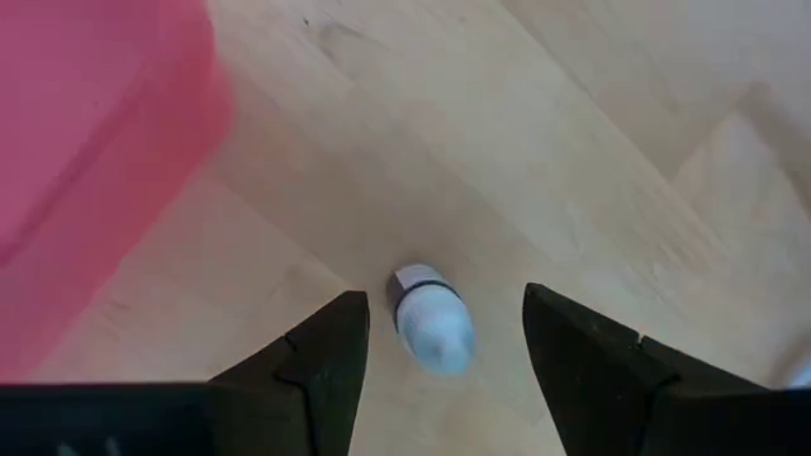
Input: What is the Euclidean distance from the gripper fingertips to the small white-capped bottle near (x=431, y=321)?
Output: 7 mm
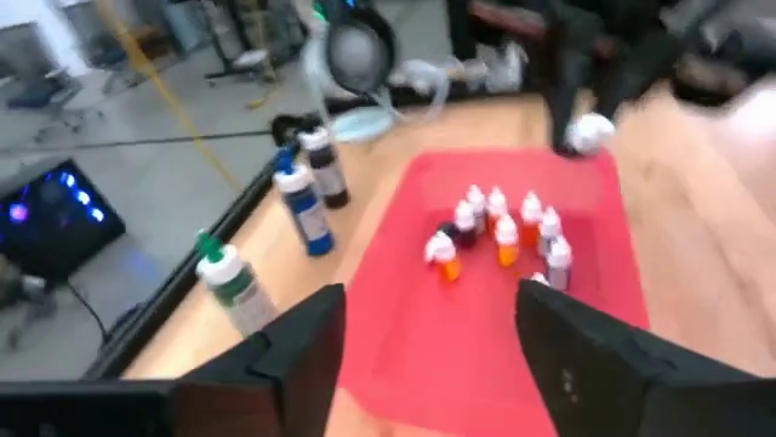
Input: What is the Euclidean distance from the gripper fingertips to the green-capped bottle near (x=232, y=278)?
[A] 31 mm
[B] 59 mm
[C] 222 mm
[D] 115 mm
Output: [C]
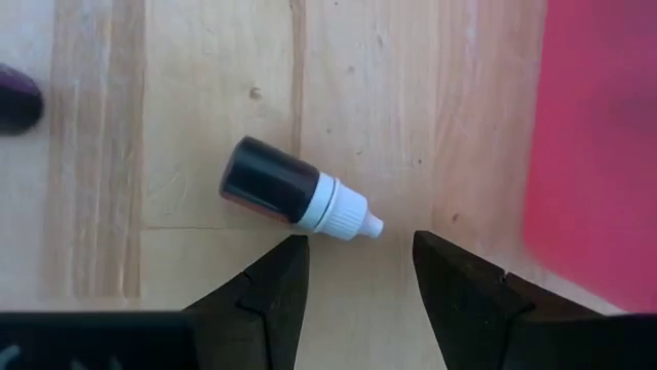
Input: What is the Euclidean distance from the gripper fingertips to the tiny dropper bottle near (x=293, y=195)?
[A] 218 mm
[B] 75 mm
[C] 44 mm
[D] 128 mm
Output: [C]
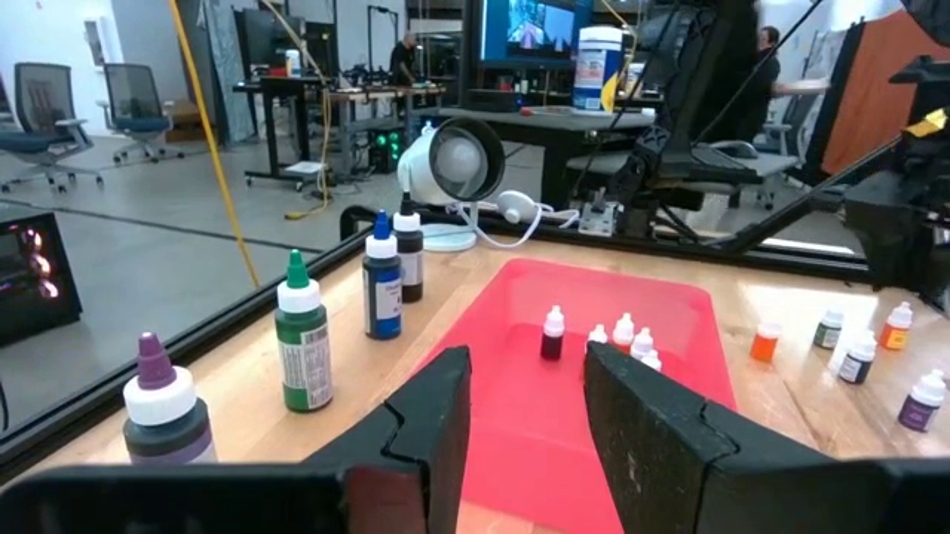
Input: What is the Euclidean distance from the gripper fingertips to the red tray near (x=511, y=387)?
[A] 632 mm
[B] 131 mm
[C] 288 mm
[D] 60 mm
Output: [C]
